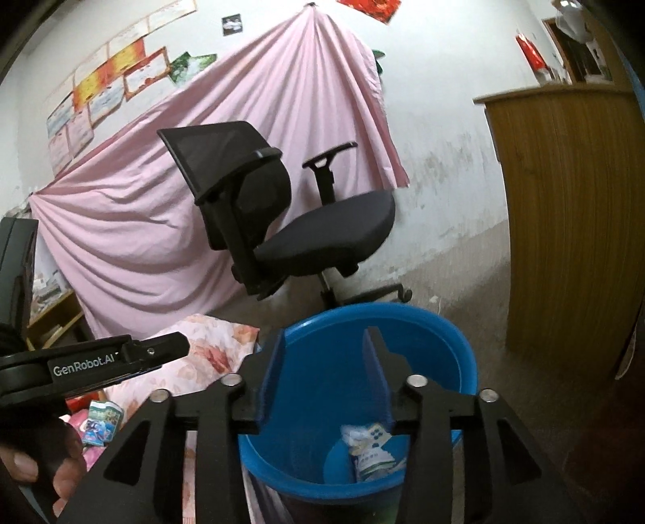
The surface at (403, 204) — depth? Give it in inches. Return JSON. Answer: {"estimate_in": 45.7}
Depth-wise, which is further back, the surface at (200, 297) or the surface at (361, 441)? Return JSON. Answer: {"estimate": "surface at (200, 297)"}
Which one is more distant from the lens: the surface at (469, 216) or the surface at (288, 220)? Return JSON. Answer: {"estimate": "surface at (469, 216)"}
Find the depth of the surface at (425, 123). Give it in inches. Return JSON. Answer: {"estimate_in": 41.1}
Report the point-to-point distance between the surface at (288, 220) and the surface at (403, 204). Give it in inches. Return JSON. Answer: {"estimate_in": 22.8}
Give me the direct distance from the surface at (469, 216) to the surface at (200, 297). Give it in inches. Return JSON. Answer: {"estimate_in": 59.6}
